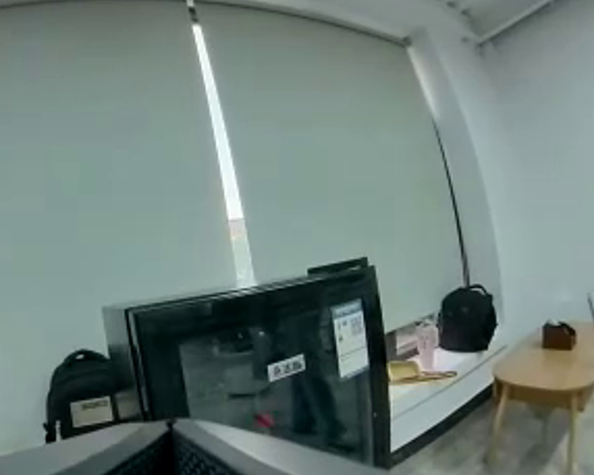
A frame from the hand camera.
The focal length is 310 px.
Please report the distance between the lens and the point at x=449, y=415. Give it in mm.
1697 mm
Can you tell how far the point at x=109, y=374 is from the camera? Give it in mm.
812 mm
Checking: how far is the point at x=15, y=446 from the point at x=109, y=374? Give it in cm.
53.8 cm
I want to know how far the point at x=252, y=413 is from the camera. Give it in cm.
34.7 cm
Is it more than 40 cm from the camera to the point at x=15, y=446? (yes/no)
yes
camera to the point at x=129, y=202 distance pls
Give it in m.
1.092 m
